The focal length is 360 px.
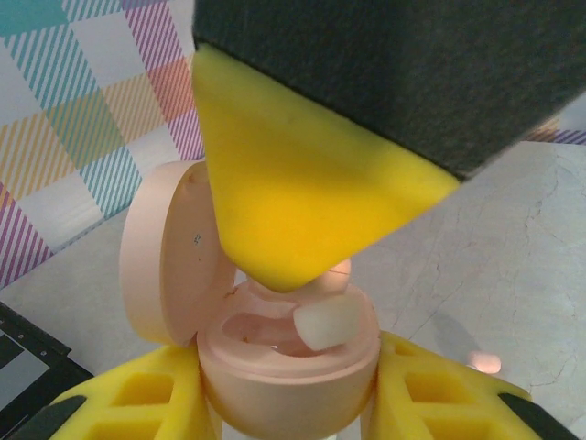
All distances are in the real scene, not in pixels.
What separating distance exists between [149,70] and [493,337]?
601 millimetres

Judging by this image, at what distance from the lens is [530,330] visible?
275mm

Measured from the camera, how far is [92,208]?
1.787 ft

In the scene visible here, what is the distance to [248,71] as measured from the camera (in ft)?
0.13

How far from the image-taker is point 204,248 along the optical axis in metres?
0.08

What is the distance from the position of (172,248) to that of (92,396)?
1.09 inches

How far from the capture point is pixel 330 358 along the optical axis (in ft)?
0.21

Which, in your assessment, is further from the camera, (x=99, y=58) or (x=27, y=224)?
(x=99, y=58)

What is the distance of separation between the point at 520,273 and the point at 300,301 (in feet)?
1.07

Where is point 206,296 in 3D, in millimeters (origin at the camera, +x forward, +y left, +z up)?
(83, 19, -17)

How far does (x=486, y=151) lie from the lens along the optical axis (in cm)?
3.6

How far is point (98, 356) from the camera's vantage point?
32.9 cm

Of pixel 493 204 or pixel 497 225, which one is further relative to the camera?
pixel 493 204

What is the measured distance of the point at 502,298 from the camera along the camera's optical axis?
304 mm

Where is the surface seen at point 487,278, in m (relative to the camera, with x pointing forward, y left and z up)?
(0.324, -0.181, -0.052)

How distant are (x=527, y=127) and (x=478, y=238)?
1.237ft

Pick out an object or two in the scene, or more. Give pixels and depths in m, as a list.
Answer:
- pink case (285, 371): 0.060 m
- lid (166, 261): 0.065 m

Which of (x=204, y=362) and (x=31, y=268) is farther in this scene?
(x=31, y=268)
